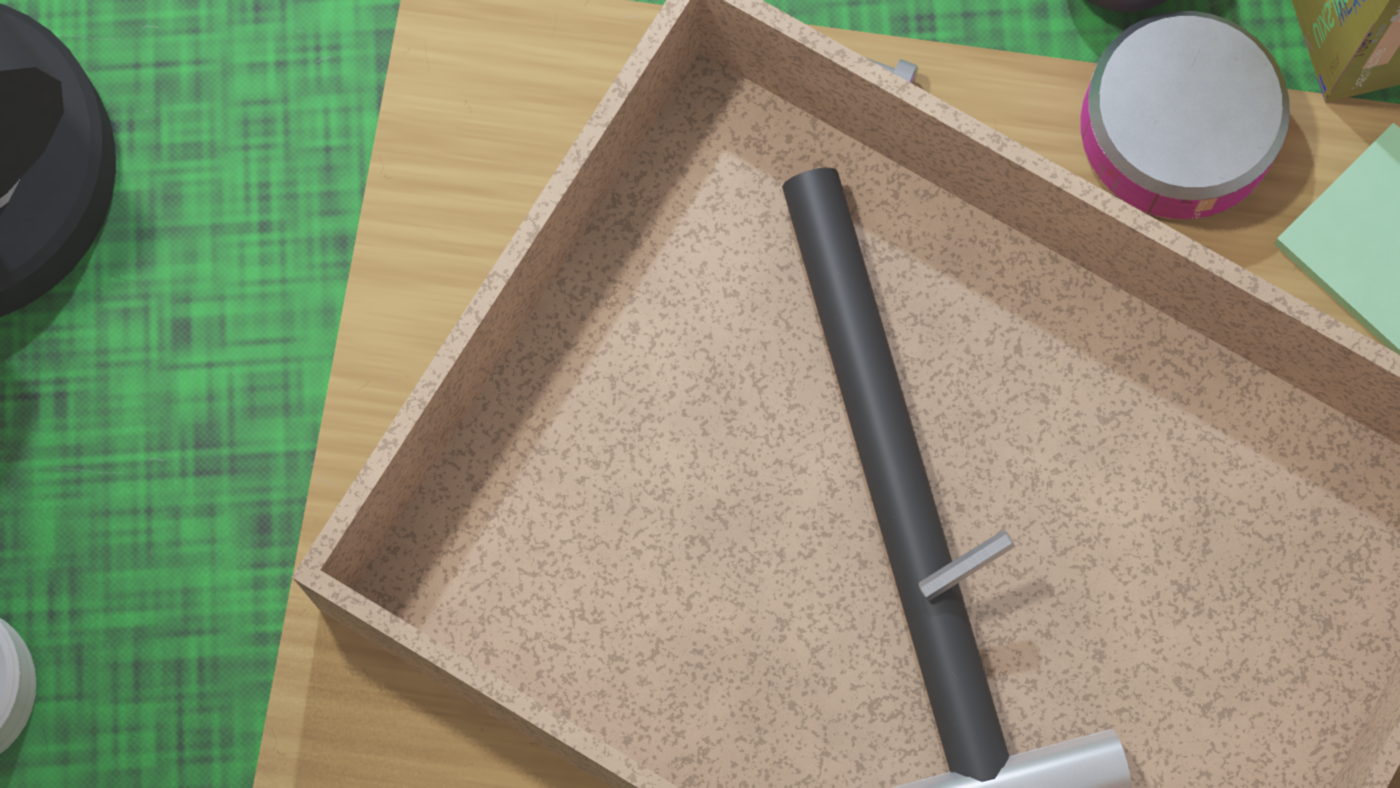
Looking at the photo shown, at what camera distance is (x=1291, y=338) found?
1059 millimetres

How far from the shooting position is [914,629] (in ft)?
3.482

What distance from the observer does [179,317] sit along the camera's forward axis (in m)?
1.119

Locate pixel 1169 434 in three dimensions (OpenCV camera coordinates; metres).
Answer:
(0.197, 0.017, 1.101)

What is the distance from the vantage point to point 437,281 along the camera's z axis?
1.122 m

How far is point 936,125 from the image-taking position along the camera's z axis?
42.00 inches

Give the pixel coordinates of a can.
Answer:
[1184,115]

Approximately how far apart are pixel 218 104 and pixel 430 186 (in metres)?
0.101

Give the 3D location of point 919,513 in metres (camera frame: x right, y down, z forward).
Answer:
(0.089, 0.049, 1.067)

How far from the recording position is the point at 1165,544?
1.089 m

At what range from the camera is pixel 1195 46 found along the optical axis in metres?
1.110

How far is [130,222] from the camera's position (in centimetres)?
113.0

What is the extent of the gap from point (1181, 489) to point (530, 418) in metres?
0.274

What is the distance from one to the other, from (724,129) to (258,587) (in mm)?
279

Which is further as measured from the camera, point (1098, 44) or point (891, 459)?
point (1098, 44)

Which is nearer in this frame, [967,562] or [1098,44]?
[967,562]

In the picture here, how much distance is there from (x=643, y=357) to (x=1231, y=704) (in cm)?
28.3
